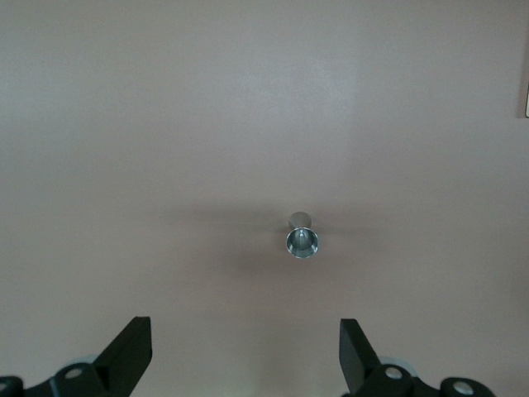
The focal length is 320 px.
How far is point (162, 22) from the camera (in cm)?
52.6
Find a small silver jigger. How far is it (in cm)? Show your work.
Location: (302, 240)
Opposite edges: (288, 235), (316, 235)
Size in pixels = 316 − 288 = 28 px
Actual size ≈ 4.6 cm
Distance from the camera = focal length × actual size ÷ size in pixels = 320 × 4.6 ÷ 28 = 52.6 cm
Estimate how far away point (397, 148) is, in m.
0.547
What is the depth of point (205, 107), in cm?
55.1
